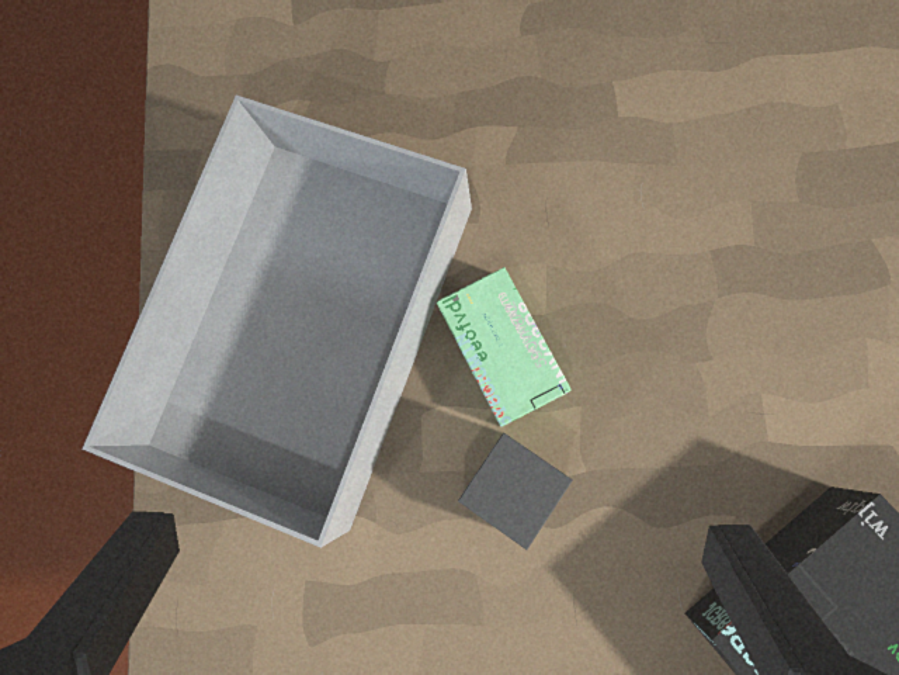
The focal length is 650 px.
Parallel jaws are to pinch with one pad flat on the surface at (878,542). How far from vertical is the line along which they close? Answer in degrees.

0

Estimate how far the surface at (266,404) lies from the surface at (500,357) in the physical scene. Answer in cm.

17

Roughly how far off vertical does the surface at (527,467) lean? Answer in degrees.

90

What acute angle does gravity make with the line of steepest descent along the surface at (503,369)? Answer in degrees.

90

